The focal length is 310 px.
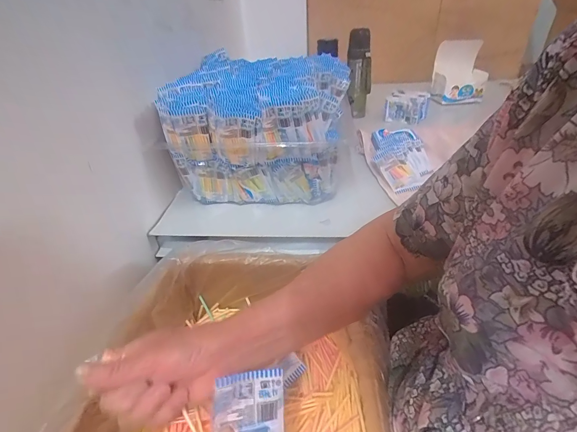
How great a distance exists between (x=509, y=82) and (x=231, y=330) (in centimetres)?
161.3

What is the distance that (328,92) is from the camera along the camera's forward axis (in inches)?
27.29

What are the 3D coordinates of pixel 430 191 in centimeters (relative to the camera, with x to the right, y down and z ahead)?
(12.9, -2.2, 28.6)

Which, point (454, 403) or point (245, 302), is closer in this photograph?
point (454, 403)

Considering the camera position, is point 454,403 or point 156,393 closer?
point 454,403

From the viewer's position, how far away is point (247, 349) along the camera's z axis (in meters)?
0.286

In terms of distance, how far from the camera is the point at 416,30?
4.593ft

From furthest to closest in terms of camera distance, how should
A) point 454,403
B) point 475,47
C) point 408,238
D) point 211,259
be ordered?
point 475,47 → point 211,259 → point 408,238 → point 454,403

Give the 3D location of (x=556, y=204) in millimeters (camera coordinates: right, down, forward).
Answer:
(137, -6, 161)

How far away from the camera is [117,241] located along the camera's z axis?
2.395ft

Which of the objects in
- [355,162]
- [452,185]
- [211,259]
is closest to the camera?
[452,185]

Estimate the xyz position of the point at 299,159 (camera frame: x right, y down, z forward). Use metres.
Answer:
(0.019, -0.097, 0.533)

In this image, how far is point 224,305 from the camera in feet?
1.629

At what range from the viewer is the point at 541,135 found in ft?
0.630

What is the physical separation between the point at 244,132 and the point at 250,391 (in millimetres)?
370

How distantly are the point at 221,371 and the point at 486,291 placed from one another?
0.218m

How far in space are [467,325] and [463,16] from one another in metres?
1.464

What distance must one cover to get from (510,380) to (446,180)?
0.504ft

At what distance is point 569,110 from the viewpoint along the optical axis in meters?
0.179

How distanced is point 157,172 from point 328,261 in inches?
17.67

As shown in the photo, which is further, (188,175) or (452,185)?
(188,175)

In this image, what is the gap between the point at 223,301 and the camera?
492 millimetres

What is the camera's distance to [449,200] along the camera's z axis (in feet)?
0.860
